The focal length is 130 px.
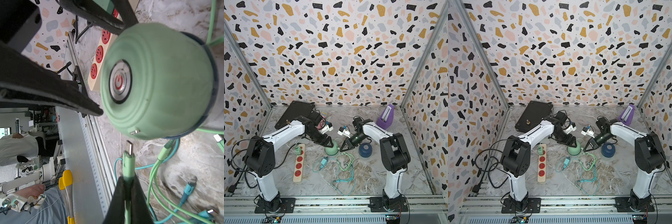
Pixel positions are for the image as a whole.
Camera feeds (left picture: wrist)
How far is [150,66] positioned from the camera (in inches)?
2.35

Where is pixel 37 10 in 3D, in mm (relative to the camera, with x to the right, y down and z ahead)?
(-54, -70, 100)

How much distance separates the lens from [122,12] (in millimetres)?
99

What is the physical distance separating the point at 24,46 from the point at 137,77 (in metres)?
0.097

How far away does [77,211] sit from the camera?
1.984ft

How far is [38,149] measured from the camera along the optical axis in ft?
9.018

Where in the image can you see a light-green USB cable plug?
[129, 155]

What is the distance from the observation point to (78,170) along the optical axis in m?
0.555

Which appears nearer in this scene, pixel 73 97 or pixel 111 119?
pixel 73 97

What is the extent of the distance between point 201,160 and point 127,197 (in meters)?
0.117

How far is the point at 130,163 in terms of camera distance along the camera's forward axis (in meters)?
0.077

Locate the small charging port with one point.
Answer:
(134, 132)

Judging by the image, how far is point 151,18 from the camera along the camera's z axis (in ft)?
0.657

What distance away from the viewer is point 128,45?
7.4 cm

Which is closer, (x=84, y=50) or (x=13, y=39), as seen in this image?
(x=13, y=39)

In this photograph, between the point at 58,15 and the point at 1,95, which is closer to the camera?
the point at 1,95

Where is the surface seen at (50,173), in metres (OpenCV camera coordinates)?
(-0.433, 0.408, 0.964)

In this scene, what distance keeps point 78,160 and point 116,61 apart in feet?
1.748

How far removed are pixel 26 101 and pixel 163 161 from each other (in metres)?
0.176
